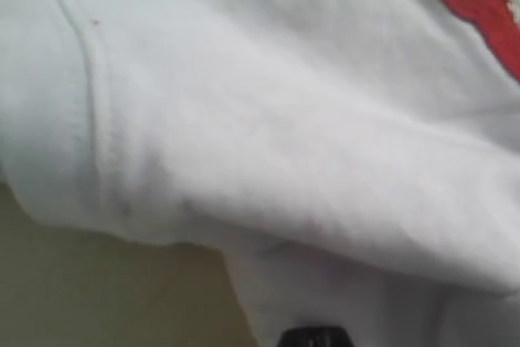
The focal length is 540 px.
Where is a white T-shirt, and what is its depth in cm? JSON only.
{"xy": [336, 135], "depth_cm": 11.4}
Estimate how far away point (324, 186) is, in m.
0.107
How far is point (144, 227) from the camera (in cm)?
10.6
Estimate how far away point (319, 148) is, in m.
0.111
